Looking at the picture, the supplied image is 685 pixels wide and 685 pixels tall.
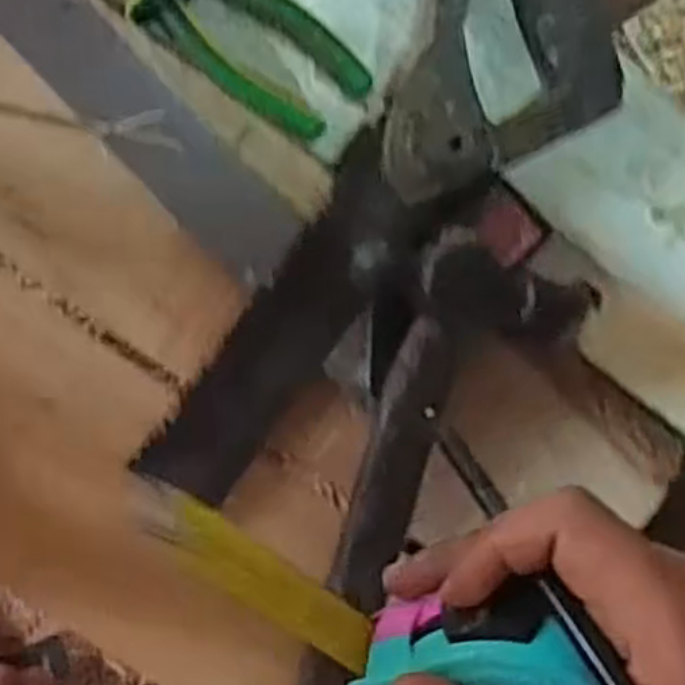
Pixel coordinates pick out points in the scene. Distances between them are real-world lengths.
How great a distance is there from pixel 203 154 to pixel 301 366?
0.351 ft

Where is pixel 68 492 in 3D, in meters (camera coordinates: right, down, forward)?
(-0.125, 0.068, 0.433)

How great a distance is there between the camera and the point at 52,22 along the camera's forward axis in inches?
17.25

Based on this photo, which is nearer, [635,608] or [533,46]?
[635,608]

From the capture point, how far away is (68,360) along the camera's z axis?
43.4cm

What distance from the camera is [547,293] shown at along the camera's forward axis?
1.463 ft

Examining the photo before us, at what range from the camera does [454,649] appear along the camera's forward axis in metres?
0.30

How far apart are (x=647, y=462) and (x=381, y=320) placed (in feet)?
0.50

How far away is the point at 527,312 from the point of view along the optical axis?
443mm

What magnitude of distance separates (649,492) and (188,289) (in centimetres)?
24.5

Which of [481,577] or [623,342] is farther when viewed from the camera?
[623,342]

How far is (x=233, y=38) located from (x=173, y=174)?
76 millimetres

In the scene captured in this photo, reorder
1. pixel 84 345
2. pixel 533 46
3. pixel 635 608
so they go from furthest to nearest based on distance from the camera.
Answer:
pixel 533 46 > pixel 84 345 > pixel 635 608

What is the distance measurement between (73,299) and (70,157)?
64mm

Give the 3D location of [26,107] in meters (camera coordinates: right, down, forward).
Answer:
(-0.142, -0.105, 0.437)

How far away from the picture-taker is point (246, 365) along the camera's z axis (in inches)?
17.66

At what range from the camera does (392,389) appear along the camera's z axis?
0.44 m

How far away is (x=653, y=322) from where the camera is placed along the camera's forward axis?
0.50 metres

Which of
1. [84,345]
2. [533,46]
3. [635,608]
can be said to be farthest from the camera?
[533,46]

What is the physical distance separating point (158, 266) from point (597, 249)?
0.707ft

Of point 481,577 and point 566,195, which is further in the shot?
point 566,195

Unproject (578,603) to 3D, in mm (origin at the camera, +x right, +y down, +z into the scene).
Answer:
(67, 74, 279)

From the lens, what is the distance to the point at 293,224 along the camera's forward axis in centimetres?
46.0
